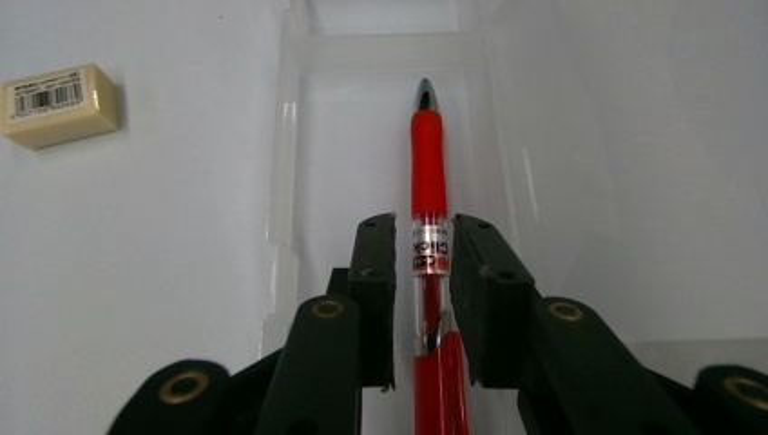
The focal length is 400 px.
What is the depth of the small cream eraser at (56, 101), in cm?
13.9
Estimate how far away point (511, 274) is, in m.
0.073
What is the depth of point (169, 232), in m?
0.137
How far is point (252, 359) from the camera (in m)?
0.124
